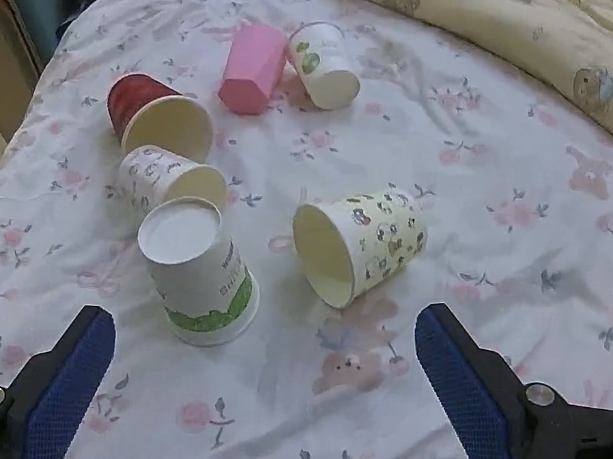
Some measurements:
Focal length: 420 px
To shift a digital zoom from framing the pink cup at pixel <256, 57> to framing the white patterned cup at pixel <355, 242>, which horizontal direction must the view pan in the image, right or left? right
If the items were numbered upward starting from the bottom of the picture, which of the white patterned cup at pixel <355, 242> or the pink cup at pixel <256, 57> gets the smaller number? the white patterned cup
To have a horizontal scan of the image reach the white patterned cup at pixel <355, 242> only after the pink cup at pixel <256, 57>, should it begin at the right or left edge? left
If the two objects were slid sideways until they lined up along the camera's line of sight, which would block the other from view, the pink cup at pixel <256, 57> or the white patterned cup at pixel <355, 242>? the white patterned cup
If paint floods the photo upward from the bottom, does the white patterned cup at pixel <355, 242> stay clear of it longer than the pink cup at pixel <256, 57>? no
